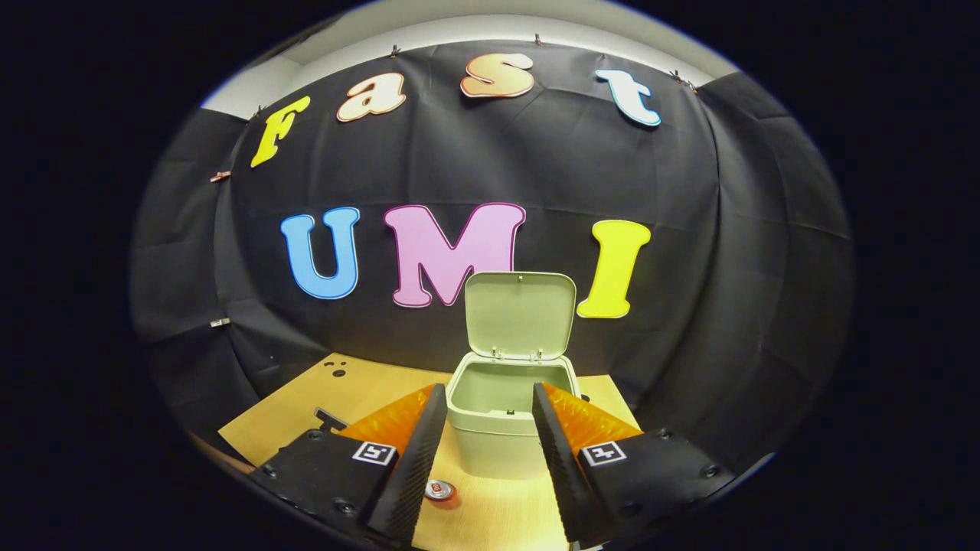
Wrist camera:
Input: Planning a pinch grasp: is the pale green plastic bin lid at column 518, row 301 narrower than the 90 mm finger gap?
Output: No
